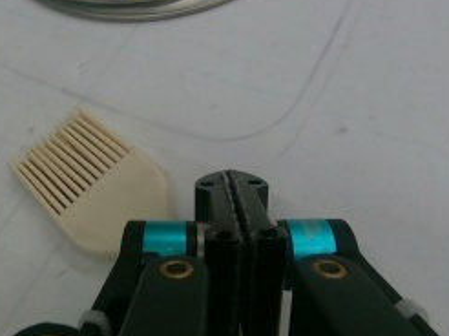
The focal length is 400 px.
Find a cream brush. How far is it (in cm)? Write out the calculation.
Position in the image: (92, 187)
Endpoints: (55, 221), (138, 150)
Apparent size = √((138 − 55)² + (221 − 150)²) = 109 px
Physical size ≈ 3.4 cm
Distance = focal length × physical size ÷ apparent size = 400 × 3.4 ÷ 109 = 12.5 cm
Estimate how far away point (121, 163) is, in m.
0.125
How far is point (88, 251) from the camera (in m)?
0.115
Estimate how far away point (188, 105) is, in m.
0.132
